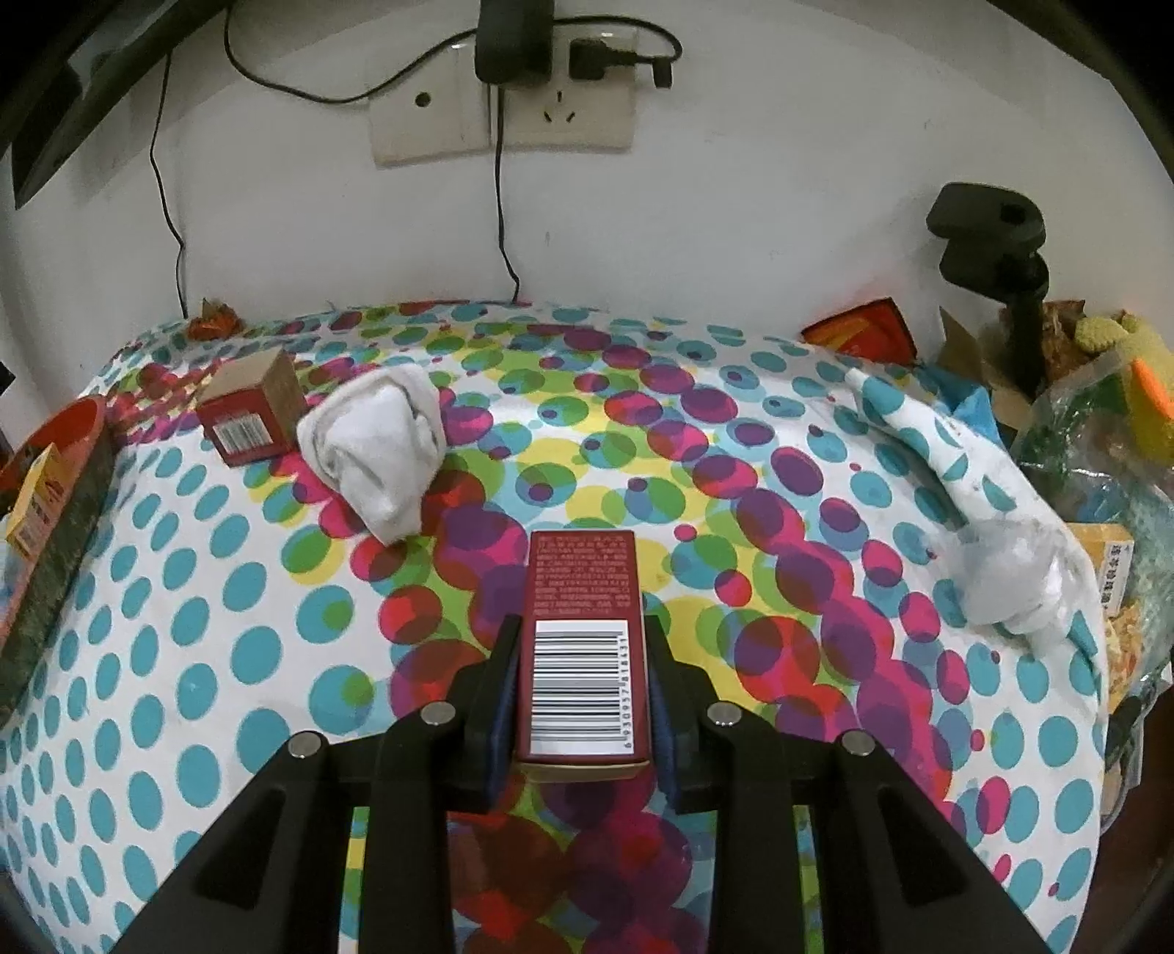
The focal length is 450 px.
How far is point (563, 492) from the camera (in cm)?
18.1
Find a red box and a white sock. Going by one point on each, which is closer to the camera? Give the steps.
Red box: pixel (582, 646), depth ≈ 9.8 cm
White sock: pixel (381, 447), depth ≈ 14.0 cm
Comparison: 9.8 < 14.0
Closer to the camera: red box
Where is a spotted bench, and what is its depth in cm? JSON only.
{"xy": [221, 661], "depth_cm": 12.4}
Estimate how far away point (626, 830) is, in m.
0.100
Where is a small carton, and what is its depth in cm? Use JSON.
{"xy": [254, 414], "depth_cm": 17.3}
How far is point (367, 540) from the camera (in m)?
0.164
